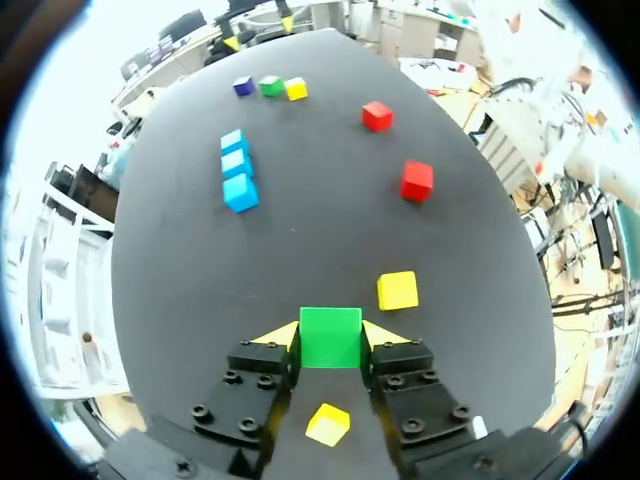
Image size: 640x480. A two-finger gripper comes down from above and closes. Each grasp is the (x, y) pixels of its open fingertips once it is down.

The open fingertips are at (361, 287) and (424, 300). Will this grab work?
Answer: Yes

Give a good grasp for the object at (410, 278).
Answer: [[367, 295], [419, 289]]

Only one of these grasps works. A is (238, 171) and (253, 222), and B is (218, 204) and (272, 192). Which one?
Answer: B

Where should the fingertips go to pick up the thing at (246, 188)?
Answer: [[225, 205], [264, 188]]

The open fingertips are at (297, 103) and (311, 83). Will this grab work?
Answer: Yes

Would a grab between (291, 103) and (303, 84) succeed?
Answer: Yes

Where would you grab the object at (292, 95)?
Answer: [[281, 97], [310, 88]]

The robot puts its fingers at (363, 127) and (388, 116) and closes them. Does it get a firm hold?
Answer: Yes

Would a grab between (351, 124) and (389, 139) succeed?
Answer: No

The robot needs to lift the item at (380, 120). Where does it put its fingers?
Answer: [[358, 115], [395, 128]]

